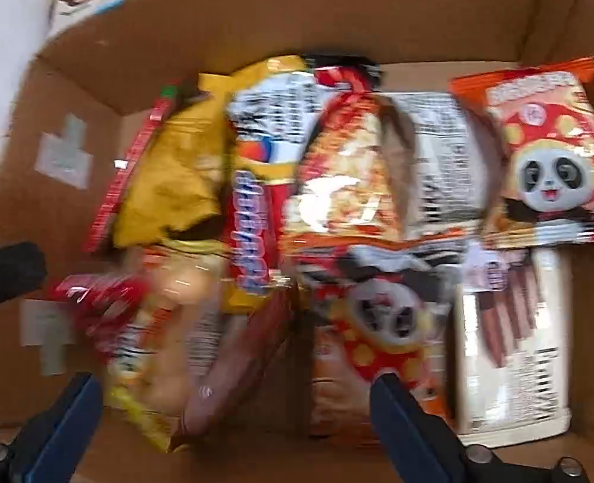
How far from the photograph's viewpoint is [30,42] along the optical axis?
0.91m

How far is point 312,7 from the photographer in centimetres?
18.3

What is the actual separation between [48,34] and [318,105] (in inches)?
52.86

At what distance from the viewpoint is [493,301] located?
15.5 cm

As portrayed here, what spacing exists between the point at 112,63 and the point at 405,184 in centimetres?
20.3

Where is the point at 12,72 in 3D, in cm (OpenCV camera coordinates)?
(-90.0, -60.3, 85.2)

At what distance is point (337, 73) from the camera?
0.21 metres

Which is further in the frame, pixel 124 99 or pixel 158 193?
pixel 124 99

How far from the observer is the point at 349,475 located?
13.1cm

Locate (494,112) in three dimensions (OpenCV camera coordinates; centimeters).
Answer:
(9.3, -6.0, 14.5)

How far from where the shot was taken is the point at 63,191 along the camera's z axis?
0.21 metres

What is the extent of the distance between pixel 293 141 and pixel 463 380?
0.15 meters

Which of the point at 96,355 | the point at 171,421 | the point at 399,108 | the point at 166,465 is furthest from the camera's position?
the point at 96,355

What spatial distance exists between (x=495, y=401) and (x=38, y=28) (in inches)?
61.00

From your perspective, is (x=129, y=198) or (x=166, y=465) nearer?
(x=166, y=465)

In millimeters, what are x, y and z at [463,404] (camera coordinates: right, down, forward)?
(82, 73, 149)

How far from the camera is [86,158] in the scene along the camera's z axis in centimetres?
23.3

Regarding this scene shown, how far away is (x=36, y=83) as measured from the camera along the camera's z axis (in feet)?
0.60

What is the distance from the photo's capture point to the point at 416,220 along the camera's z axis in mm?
185

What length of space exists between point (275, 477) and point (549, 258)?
0.17 metres

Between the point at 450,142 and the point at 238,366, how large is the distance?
155mm

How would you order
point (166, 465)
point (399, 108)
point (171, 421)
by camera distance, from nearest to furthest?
1. point (166, 465)
2. point (171, 421)
3. point (399, 108)

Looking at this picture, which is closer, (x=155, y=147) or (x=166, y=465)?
(x=166, y=465)
